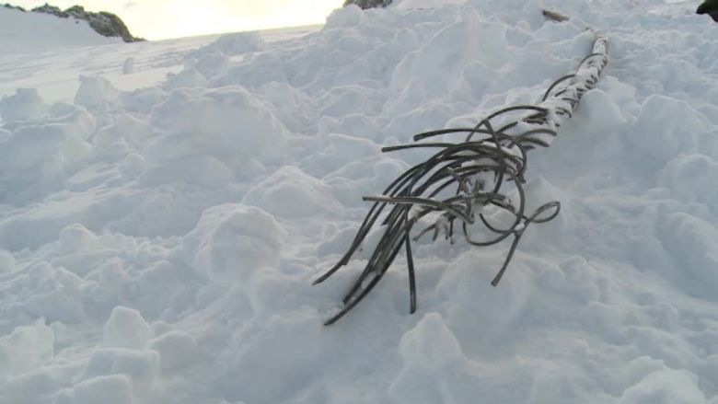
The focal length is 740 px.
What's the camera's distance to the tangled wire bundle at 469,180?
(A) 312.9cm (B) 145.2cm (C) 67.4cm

(A) 312.9cm

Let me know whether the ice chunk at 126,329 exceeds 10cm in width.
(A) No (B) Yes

(B) Yes

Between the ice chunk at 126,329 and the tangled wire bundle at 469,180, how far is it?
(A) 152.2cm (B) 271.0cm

(A) 152.2cm

